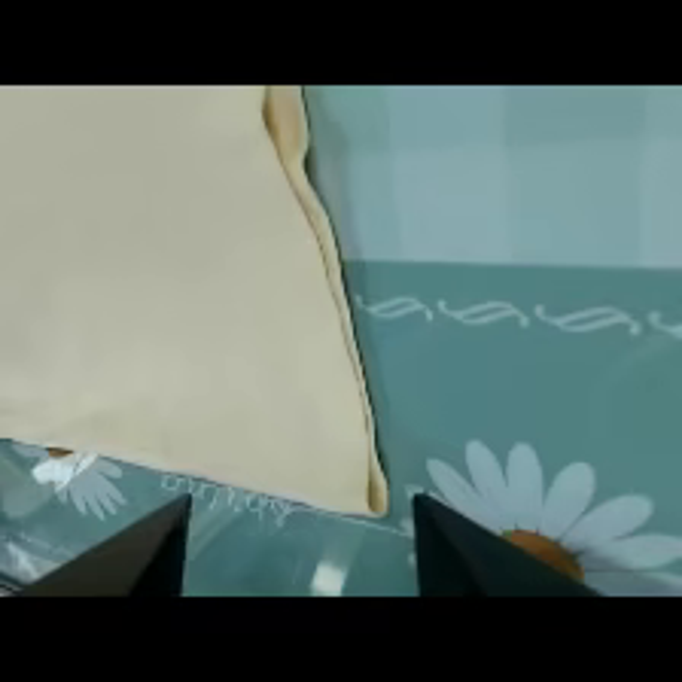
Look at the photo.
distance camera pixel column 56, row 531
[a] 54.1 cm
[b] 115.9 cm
[a] 54.1 cm

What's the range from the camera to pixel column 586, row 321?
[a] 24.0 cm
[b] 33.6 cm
[a] 24.0 cm

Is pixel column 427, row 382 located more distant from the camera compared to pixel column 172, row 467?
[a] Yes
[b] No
[b] No

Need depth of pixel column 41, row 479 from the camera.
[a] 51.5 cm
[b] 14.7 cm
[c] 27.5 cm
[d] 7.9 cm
[a] 51.5 cm

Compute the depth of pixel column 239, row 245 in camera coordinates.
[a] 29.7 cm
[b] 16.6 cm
[a] 29.7 cm

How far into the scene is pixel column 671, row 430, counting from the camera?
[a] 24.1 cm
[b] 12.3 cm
[a] 24.1 cm

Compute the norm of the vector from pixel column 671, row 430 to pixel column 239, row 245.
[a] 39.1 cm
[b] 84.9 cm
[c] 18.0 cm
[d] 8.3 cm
[c] 18.0 cm

